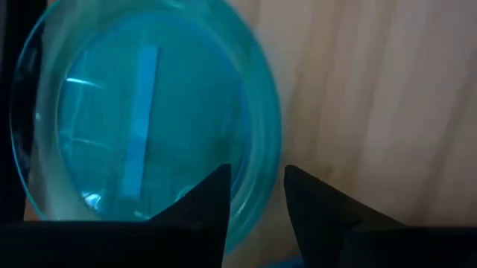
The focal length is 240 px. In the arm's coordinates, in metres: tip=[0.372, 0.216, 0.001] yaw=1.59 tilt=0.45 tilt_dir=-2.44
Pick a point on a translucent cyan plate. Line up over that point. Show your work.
Translucent cyan plate: pixel (141, 127)
Going straight down, the gripper lands at: (262, 178)
Gap right in the image ≈ -0.059 m
Gap up in the image ≈ 0.023 m
Image right, in the arm's axes = (cos(yaw), sin(yaw)) = (cos(1.59), sin(1.59)) = (-0.019, 1.000)
Image up, in the arm's axes = (-sin(yaw), cos(yaw)) = (-1.000, -0.019)
Move = gap right * image right + gap up * image up = -0.059 * (-0.019, 1.000) + 0.023 * (-1.000, -0.019) = (-0.022, -0.059) m
Target = tip + move = (0.372, 0.216) + (-0.022, -0.059) = (0.350, 0.157) m
Distance to move = sqrt((-0.022)^2 + (-0.059)^2) = 0.063 m
Already lined up (within 0.02 m)? 0.063 >= 0.02, so no
